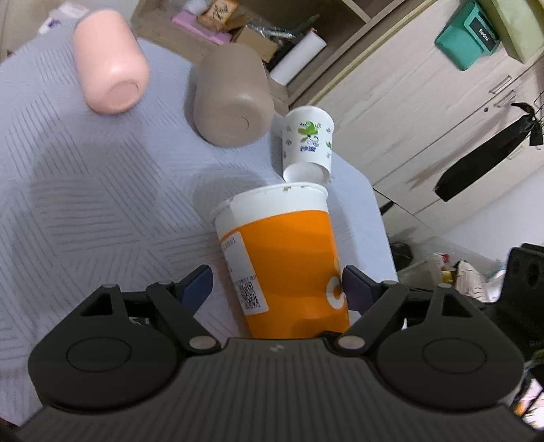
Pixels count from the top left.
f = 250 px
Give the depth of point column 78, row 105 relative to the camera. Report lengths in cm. Looks like 15.3 centimetres.
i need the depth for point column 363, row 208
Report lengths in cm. It's about 39.9 centimetres away.
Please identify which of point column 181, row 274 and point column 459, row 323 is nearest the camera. Point column 459, row 323, it seems.
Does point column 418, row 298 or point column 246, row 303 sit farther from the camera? Looks like point column 246, row 303.
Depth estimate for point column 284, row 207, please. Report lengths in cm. Roughly 14.0 centimetres from the viewpoint.
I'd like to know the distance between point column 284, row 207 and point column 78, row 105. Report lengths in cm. Approximately 19.3 centimetres.
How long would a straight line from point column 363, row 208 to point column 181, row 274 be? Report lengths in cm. About 32.0 centimetres.
